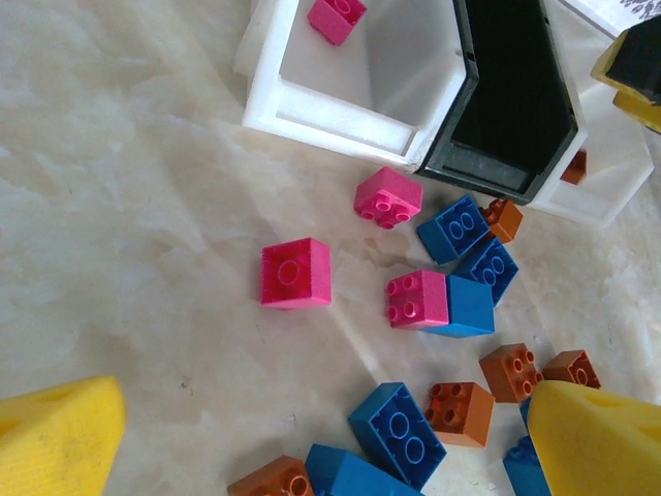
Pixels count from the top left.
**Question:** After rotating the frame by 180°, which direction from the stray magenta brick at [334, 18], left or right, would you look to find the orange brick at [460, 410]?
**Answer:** left

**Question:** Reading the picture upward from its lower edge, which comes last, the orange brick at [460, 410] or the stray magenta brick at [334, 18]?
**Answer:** the stray magenta brick

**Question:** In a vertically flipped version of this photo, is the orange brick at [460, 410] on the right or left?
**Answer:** right

